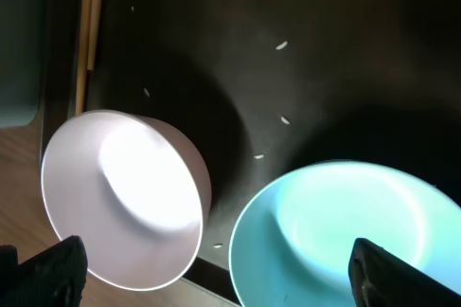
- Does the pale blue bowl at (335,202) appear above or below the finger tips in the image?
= above
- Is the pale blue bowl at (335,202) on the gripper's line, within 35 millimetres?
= no
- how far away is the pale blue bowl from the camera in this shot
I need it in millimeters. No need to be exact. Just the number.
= 188
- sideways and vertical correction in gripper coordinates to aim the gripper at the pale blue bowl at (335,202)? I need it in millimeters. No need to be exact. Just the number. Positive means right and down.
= 74, 35
